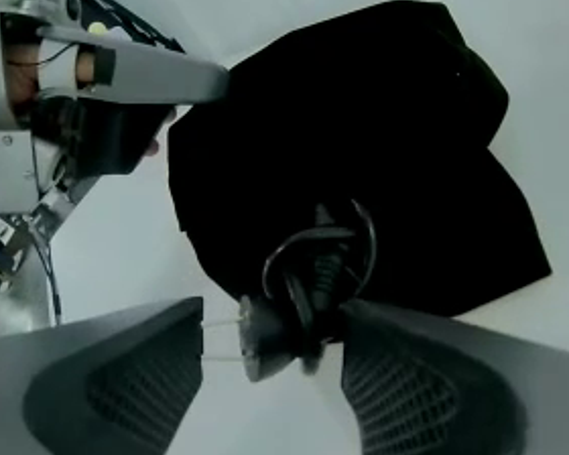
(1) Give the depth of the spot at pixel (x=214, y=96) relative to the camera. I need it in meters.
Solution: 0.167
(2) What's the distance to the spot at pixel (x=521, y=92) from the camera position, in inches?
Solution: 6.6
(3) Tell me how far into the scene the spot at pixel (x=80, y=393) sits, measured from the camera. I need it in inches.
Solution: 1.9
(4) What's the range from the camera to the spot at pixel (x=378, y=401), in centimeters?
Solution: 8.9
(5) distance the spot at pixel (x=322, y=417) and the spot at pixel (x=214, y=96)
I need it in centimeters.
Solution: 20.8
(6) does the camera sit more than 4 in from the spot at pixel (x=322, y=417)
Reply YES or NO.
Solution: YES
